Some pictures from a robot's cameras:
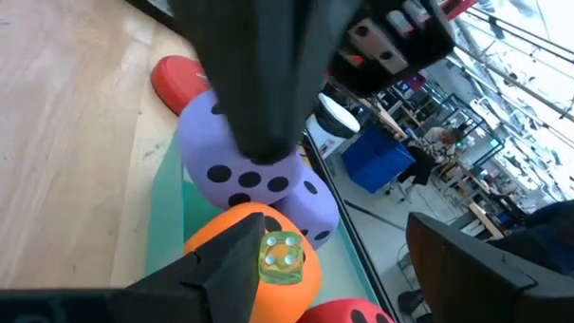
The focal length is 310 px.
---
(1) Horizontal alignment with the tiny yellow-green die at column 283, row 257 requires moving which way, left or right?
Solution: left
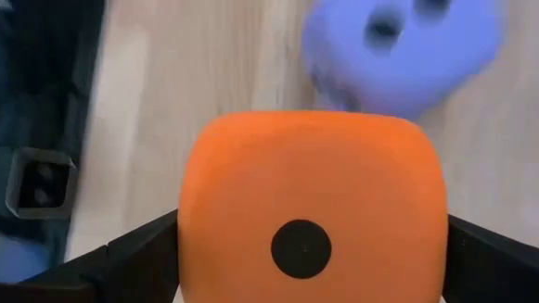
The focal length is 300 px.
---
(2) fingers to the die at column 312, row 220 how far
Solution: 3.4 cm
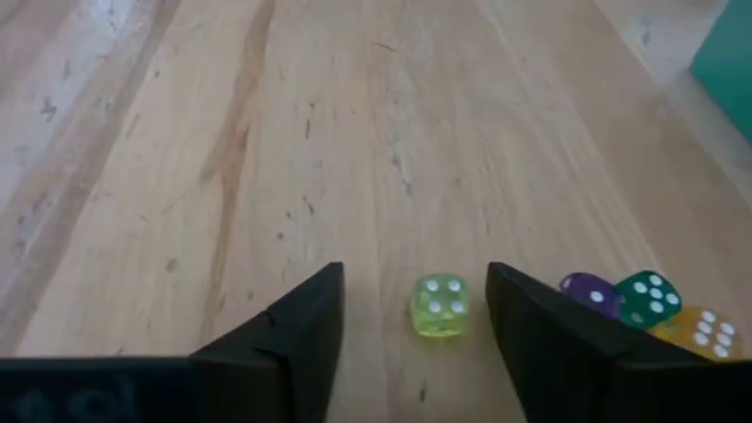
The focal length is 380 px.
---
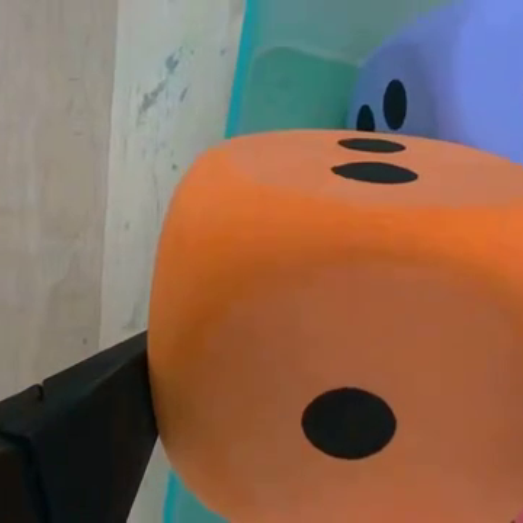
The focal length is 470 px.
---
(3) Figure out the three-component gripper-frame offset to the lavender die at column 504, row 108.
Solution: right: 4.9 cm, up: 5.0 cm, forward: 5.0 cm
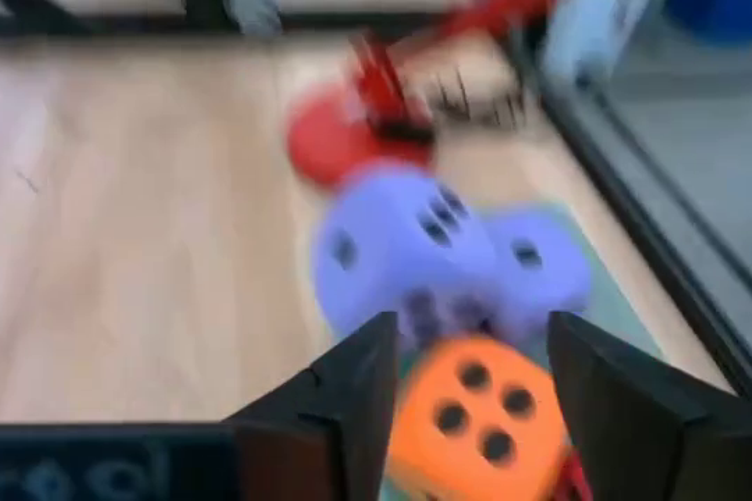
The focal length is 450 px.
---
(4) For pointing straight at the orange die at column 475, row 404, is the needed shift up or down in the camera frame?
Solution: down
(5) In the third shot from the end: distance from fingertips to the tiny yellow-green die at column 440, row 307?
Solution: 1.1 cm
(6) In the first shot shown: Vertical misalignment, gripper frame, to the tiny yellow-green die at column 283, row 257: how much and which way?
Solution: down: 0.6 cm
